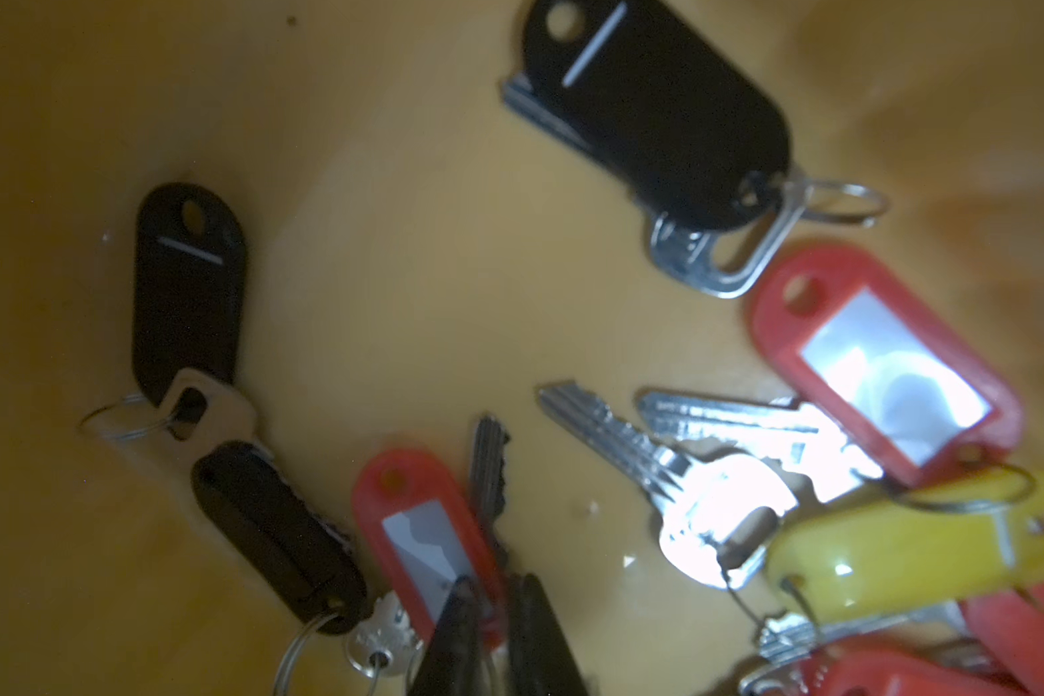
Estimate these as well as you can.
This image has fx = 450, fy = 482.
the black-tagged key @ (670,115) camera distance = 73 mm
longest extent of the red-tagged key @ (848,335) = 43 mm
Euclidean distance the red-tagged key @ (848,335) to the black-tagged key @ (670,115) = 46 mm
